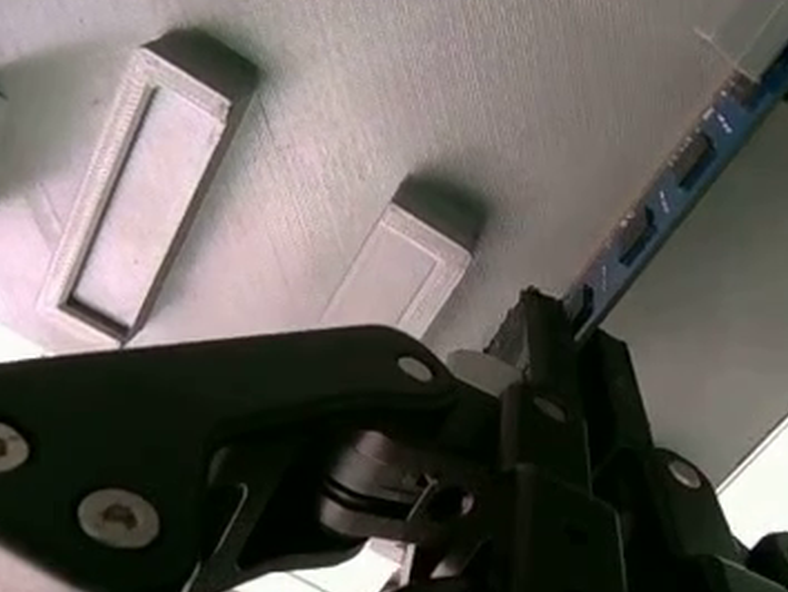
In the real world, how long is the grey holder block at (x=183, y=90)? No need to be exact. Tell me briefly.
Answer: It measures roughly 0.06 m.
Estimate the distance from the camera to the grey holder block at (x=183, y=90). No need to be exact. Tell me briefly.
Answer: I'd say 0.14 m.
